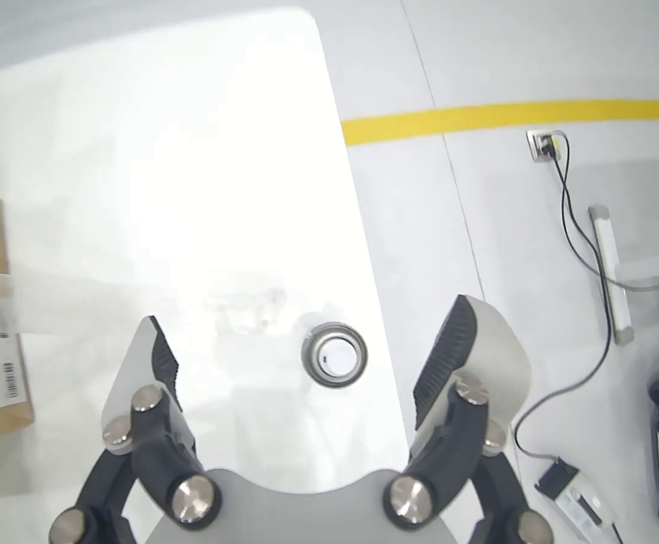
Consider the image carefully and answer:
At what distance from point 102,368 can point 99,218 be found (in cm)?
14.3

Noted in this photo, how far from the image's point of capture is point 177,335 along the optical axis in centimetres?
26.5

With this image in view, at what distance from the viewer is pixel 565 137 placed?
1081 mm

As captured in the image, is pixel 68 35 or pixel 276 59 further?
pixel 68 35

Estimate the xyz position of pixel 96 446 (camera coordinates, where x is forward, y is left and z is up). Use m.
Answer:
(0.244, 0.215, -0.161)

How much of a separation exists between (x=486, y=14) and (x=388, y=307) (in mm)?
1246

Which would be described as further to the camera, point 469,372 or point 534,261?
point 534,261

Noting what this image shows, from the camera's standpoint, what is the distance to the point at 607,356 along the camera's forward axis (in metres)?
0.961

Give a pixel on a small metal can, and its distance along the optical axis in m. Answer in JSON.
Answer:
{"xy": [334, 361], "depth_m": 0.178}

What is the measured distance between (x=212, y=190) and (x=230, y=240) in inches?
2.13

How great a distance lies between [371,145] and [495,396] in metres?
1.006

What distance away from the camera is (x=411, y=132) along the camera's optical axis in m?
1.005

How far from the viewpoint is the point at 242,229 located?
286mm

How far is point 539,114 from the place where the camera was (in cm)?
108.5

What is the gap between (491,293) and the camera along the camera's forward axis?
3.074 ft

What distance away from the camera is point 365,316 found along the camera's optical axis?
28.7cm

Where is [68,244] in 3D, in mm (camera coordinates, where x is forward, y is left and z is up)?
(266, 253, 26)

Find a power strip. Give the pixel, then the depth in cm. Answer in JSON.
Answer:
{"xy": [609, 270], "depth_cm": 99.1}

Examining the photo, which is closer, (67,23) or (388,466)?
(388,466)
